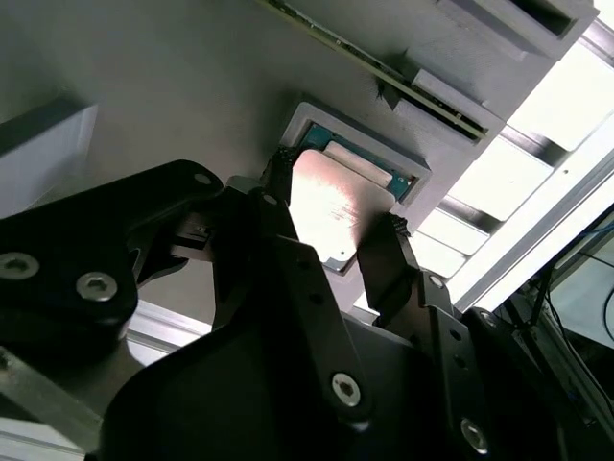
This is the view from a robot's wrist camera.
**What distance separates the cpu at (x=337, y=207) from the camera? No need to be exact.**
about 15 centimetres

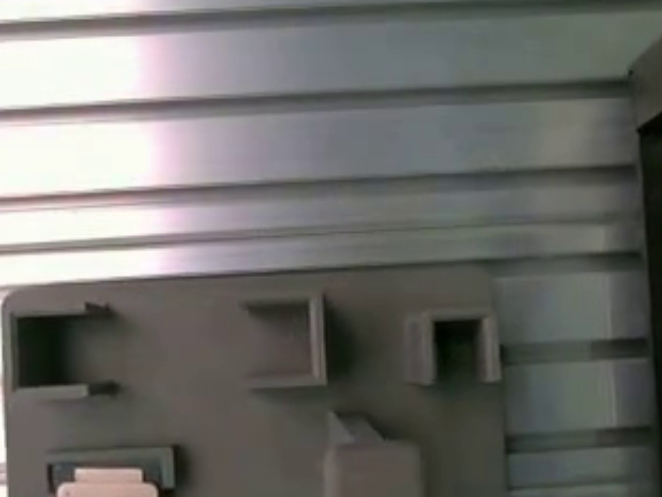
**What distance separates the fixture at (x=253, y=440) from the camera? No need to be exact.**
about 37 centimetres

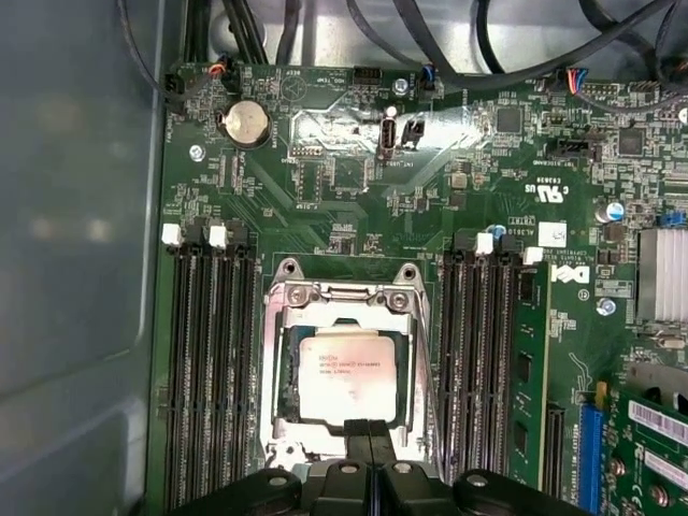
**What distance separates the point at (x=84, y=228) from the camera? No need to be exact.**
about 15 centimetres

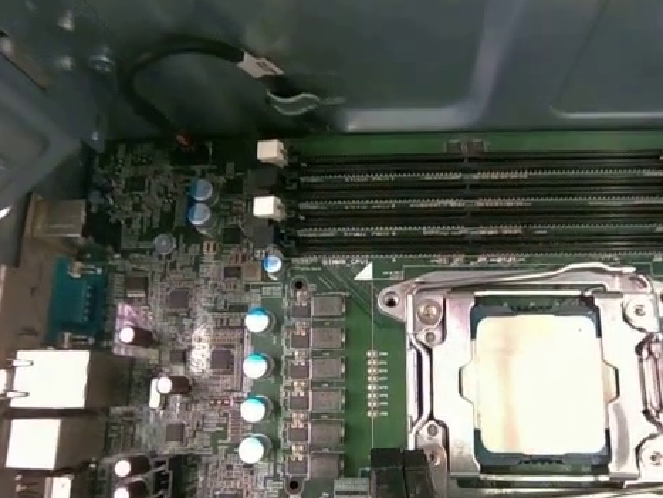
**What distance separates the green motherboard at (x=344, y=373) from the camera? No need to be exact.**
about 19 centimetres

